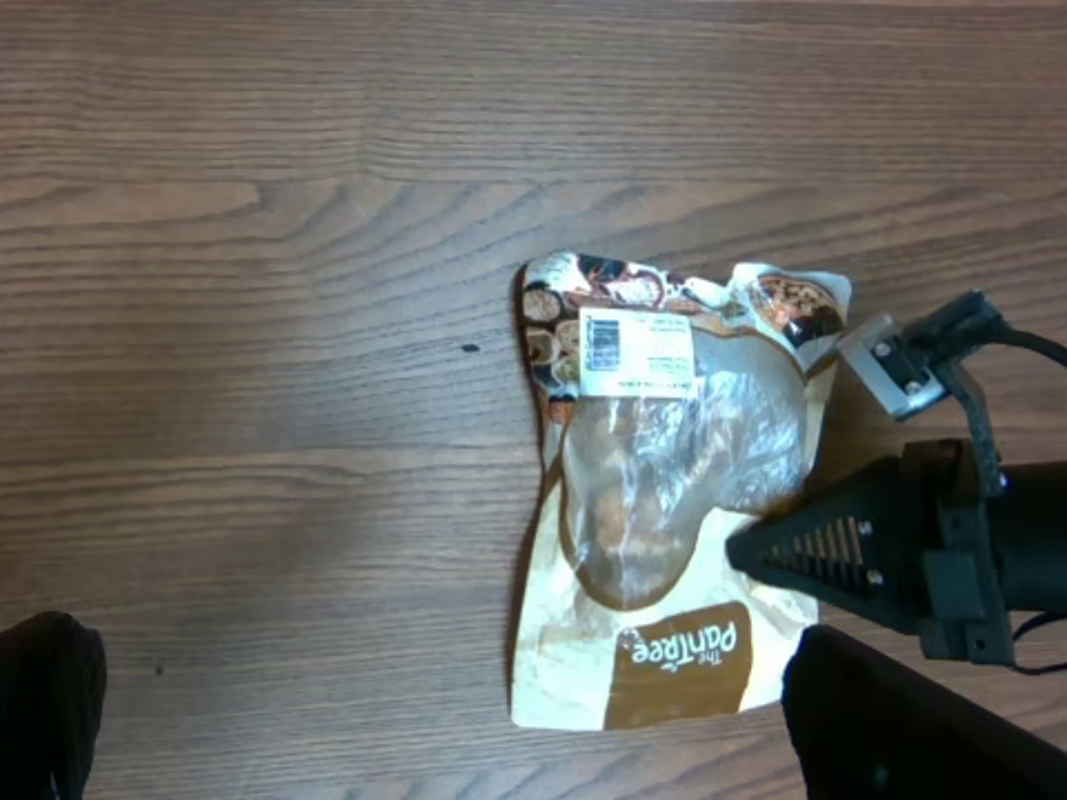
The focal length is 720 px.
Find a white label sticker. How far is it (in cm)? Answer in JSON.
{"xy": [636, 343], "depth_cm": 33.0}
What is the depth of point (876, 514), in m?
0.291
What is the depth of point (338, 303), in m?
0.334
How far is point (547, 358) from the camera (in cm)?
33.9
